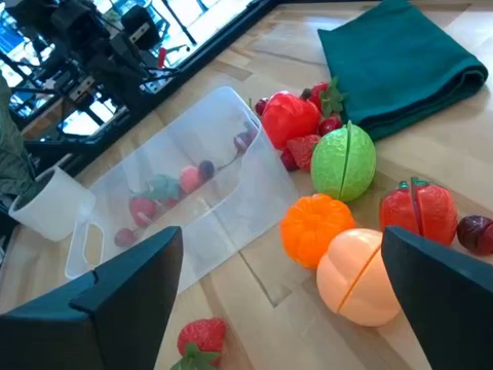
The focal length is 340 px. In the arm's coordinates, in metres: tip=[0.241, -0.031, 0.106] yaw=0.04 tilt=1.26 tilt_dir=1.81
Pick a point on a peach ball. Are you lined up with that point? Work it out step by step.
Peach ball: at (365, 278)
Where the gripper would land if lowered straight down: (397, 361)
Offset right in the image ~ 0.003 m
Offset up in the image ~ 0.026 m
Image right, in the arm's axes = (cos(yaw), sin(yaw)) = (cos(0.04), sin(0.04)) = (0.999, 0.040)
Image up, in the arm's axes = (-sin(yaw), cos(yaw)) = (-0.040, 0.999)
Move = offset right * image right + offset up * image up = 0.003 * (0.999, 0.040) + 0.026 * (-0.040, 0.999) = (0.002, 0.026) m
New position = tip + move = (0.241, -0.031) + (0.002, 0.026) = (0.243, -0.005) m
Length of the move = sqrt(0.002**2 + 0.026**2) = 0.026 m
Lined up (within 0.02 m)? 0.026 >= 0.02, so no
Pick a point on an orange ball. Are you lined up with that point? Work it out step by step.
Orange ball: at (315, 228)
Where the gripper would land if lowered straight down: (397, 361)
Offset right in the image ~ -0.022 m
Offset up in the image ~ 0.077 m
Image right, in the arm's axes = (cos(yaw), sin(yaw)) = (cos(0.04), sin(0.04)) = (0.999, 0.040)
Image up, in the arm's axes = (-sin(yaw), cos(yaw)) = (-0.040, 0.999)
Move = offset right * image right + offset up * image up = -0.022 * (0.999, 0.040) + 0.077 * (-0.040, 0.999) = (-0.025, 0.076) m
New position = tip + move = (0.241, -0.031) + (-0.025, 0.076) = (0.216, 0.045) m
Length of the move = sqrt((-0.025)**2 + 0.076**2) = 0.080 m
Lined up (within 0.02 m)? 0.080 >= 0.02, so no
